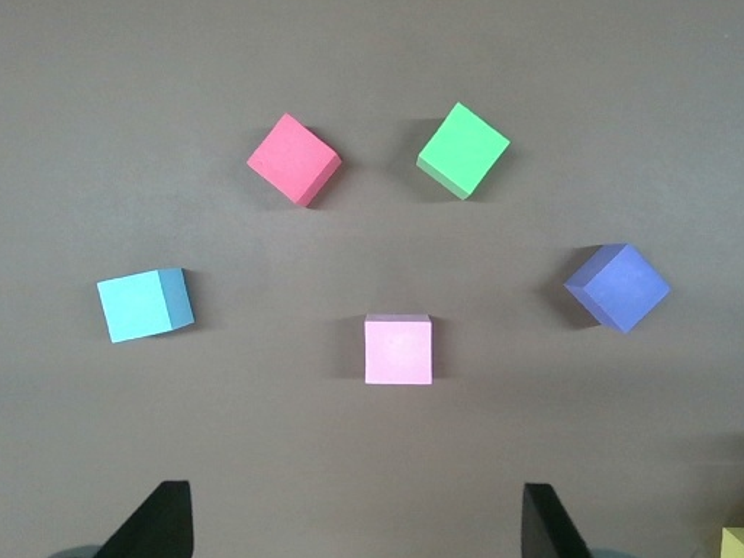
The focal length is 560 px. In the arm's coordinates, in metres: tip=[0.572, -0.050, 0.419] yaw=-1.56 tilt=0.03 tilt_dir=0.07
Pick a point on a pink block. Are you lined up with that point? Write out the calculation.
Pink block: pixel (292, 158)
Where the gripper would land: (382, 346)
Offset right in the picture ≈ -0.079 m
Offset up in the picture ≈ 0.175 m
Picture right, in the arm's axes = (cos(yaw), sin(yaw)) = (cos(-1.56), sin(-1.56)) = (0.011, -1.000)
Picture up, in the arm's axes = (-sin(yaw), cos(yaw)) = (1.000, 0.011)
Move = offset right * picture right + offset up * picture up = -0.079 * (0.011, -1.000) + 0.175 * (1.000, 0.011) = (0.174, 0.081) m
Target = tip + move = (0.572, -0.050) + (0.174, 0.081) = (0.746, 0.031) m
Distance to move = sqrt(0.174^2 + 0.081^2) = 0.192 m
Lined up (within 0.02 m)? 0.192 >= 0.02, so no
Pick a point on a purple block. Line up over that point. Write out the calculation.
Purple block: pixel (617, 283)
Where the gripper would land: (382, 346)
Offset right in the picture ≈ 0.220 m
Offset up in the picture ≈ 0.057 m
Picture right, in the arm's axes = (cos(yaw), sin(yaw)) = (cos(-1.56), sin(-1.56)) = (0.011, -1.000)
Picture up, in the arm's axes = (-sin(yaw), cos(yaw)) = (1.000, 0.011)
Move = offset right * picture right + offset up * picture up = 0.220 * (0.011, -1.000) + 0.057 * (1.000, 0.011) = (0.059, -0.219) m
Target = tip + move = (0.572, -0.050) + (0.059, -0.219) = (0.631, -0.269) m
Distance to move = sqrt(0.059^2 + (-0.219)^2) = 0.227 m
Already lined up (within 0.02 m)? 0.227 >= 0.02, so no
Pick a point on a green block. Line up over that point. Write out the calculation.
Green block: pixel (463, 151)
Where the gripper would land: (382, 346)
Offset right in the picture ≈ 0.077 m
Offset up in the picture ≈ 0.178 m
Picture right, in the arm's axes = (cos(yaw), sin(yaw)) = (cos(-1.56), sin(-1.56)) = (0.011, -1.000)
Picture up, in the arm's axes = (-sin(yaw), cos(yaw)) = (1.000, 0.011)
Move = offset right * picture right + offset up * picture up = 0.077 * (0.011, -1.000) + 0.178 * (1.000, 0.011) = (0.179, -0.075) m
Target = tip + move = (0.572, -0.050) + (0.179, -0.075) = (0.751, -0.125) m
Distance to move = sqrt(0.179^2 + (-0.075)^2) = 0.194 m
Already lined up (within 0.02 m)? 0.194 >= 0.02, so no
